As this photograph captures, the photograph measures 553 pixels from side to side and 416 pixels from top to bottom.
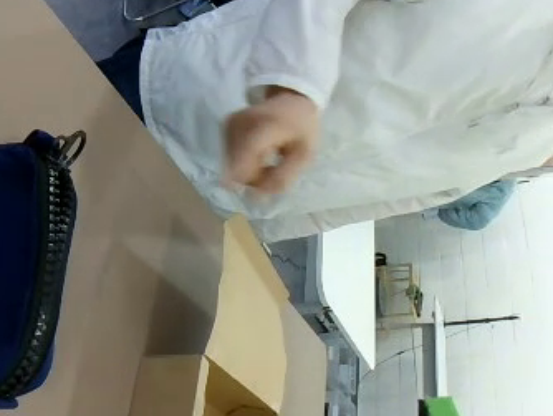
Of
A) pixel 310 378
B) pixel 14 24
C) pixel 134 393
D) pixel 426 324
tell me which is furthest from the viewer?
pixel 426 324

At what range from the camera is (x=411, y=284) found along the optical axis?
4.39 meters

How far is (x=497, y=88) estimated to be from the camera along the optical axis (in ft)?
2.51

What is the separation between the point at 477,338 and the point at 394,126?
3769 millimetres

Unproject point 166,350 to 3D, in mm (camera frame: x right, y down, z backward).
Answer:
(-137, 177, -726)

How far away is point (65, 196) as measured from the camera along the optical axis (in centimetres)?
45.0

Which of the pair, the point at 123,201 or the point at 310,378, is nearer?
the point at 123,201

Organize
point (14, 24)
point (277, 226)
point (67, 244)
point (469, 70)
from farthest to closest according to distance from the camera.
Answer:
point (277, 226) → point (469, 70) → point (14, 24) → point (67, 244)

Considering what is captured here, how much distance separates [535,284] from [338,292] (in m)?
3.30

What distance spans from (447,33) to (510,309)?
3.91 meters

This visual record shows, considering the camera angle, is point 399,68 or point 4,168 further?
point 399,68

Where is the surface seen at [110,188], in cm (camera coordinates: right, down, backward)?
(-18.7, -2.4, -66.1)

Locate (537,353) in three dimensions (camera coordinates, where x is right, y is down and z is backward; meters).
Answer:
(1.893, 1.017, -3.976)

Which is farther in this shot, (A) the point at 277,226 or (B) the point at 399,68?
(A) the point at 277,226

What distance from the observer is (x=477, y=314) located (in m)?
4.28

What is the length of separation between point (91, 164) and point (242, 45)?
0.30m

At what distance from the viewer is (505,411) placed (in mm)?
3856

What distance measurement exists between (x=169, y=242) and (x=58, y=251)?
34.7 cm

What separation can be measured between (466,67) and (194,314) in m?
0.49

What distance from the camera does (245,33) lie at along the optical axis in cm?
81.6

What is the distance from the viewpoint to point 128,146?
705 mm

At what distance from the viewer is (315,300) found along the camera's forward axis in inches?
54.85

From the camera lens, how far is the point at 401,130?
0.81 meters
